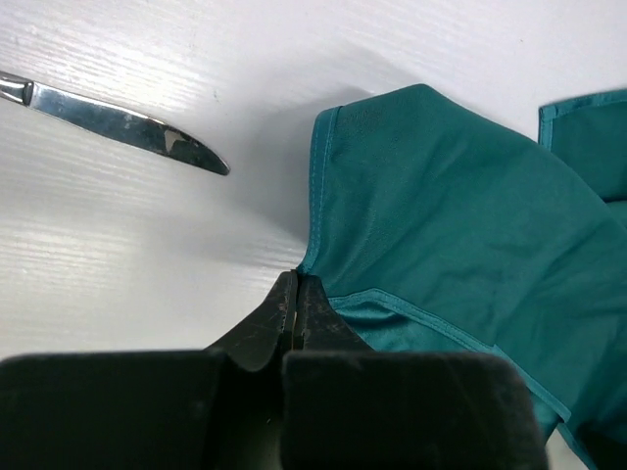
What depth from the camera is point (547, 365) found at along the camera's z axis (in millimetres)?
306

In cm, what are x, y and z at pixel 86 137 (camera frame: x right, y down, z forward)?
(-10.9, -4.9, 18.1)

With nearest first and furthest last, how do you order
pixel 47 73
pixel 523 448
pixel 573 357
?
pixel 523 448 → pixel 47 73 → pixel 573 357

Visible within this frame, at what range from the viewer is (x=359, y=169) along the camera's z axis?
0.207 metres

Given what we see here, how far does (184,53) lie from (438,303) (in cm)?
20.9

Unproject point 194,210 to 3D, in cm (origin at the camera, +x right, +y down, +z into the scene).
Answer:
(-6.5, -1.6, 20.4)

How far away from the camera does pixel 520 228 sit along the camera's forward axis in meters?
0.254

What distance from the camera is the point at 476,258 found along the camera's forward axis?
255 mm

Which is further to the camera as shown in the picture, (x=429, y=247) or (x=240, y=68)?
(x=429, y=247)

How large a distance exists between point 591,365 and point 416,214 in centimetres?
21.9

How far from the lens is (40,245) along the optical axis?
0.188 metres

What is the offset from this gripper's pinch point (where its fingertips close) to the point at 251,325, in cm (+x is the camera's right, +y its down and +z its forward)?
(-1.0, 0.4, -5.7)

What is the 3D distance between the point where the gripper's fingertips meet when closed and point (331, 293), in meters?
0.084

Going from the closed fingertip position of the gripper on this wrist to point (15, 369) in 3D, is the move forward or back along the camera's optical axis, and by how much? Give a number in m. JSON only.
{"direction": "back", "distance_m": 0.117}

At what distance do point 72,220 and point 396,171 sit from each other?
0.171 m

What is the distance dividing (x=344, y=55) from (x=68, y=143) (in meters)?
0.144

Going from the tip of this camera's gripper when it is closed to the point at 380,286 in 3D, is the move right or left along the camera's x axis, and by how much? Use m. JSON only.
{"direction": "right", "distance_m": 0.047}

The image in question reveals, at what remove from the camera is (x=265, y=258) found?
0.223 meters

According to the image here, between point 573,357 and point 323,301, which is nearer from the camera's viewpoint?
point 323,301

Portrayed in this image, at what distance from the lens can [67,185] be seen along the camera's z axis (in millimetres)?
184

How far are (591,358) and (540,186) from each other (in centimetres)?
16.9

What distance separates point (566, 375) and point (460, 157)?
217 mm

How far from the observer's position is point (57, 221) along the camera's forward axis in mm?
188

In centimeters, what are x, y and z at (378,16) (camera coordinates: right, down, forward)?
(3.3, -12.0, 20.2)

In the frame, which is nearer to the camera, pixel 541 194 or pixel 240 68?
pixel 240 68

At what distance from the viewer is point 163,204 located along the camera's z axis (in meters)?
0.199

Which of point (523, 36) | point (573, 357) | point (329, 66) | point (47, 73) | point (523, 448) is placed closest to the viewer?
point (523, 448)
